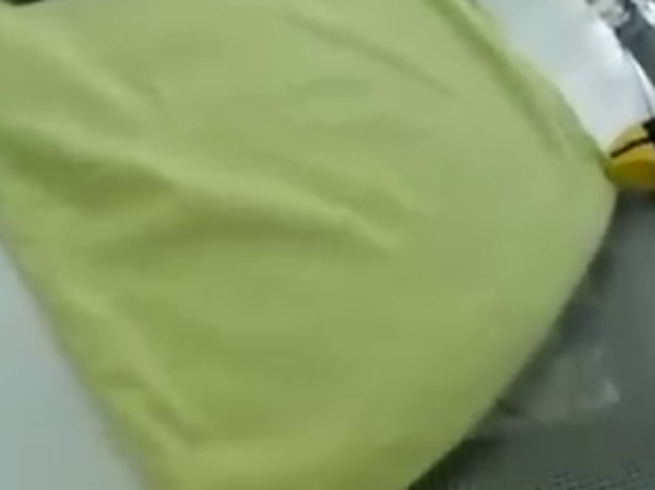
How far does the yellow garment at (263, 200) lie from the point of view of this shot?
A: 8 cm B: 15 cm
B: 15 cm

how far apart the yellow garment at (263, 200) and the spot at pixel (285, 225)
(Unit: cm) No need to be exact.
1 cm.

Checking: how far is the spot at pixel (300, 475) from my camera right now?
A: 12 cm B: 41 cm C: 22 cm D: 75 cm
A: 12 cm

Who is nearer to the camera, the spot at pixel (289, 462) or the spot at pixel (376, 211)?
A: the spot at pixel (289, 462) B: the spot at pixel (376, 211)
A: the spot at pixel (289, 462)

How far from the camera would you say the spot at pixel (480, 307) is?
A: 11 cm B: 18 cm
B: 18 cm

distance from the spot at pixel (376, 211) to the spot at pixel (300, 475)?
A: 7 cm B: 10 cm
B: 10 cm

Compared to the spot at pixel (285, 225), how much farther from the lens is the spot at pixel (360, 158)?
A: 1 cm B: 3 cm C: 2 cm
B: 3 cm

